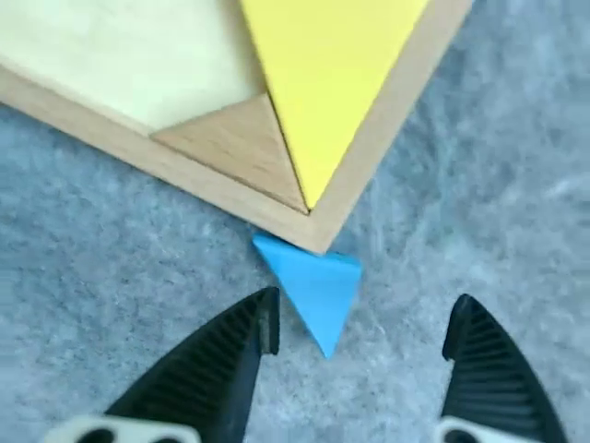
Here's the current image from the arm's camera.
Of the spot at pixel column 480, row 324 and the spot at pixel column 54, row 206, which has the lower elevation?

spot at pixel column 54, row 206

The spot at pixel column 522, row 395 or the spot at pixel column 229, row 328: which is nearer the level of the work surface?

spot at pixel column 229, row 328

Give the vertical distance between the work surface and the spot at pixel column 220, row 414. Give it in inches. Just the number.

2.2

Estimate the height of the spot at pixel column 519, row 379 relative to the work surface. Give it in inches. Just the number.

2.0

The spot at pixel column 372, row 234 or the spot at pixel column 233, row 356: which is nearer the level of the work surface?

spot at pixel column 372, row 234

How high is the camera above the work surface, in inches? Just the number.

4.7

